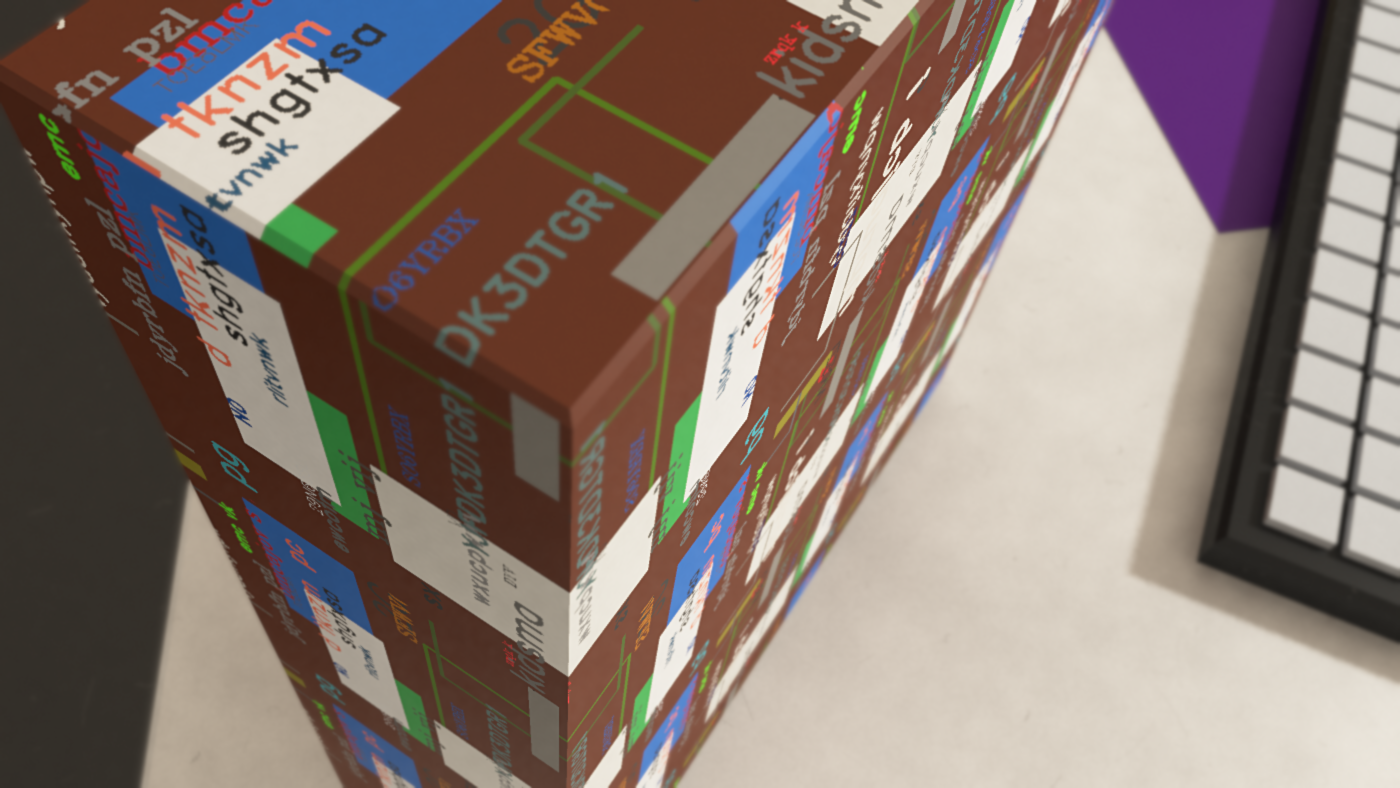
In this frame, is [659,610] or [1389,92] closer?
[659,610]

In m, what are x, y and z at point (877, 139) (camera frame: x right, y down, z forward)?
(0.016, -0.023, 0.116)

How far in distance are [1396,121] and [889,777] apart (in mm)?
258

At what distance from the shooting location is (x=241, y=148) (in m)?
0.090

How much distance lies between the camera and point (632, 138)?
9.4 centimetres

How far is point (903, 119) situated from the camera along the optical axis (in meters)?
0.121

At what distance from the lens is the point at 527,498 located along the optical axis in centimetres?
9.3

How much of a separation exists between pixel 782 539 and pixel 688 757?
7.2cm

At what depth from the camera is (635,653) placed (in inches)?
5.61

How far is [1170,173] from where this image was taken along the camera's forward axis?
0.383m

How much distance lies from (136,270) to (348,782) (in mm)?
159

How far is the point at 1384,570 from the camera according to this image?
29.7cm

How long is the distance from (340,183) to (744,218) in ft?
0.095

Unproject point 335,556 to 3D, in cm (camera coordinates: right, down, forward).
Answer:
(-3.8, 1.7, 13.3)

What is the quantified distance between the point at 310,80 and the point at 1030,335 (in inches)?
10.89

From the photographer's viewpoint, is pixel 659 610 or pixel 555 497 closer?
pixel 555 497

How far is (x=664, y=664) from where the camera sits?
0.543 feet

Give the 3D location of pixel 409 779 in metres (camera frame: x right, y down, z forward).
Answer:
(-0.046, 0.061, 0.201)

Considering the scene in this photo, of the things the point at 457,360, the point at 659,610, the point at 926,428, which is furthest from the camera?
the point at 926,428

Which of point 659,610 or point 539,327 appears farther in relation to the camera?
point 659,610

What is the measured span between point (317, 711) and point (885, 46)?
0.150m

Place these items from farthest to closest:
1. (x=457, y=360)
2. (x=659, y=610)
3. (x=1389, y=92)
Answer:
(x=1389, y=92), (x=659, y=610), (x=457, y=360)

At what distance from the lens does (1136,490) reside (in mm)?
320
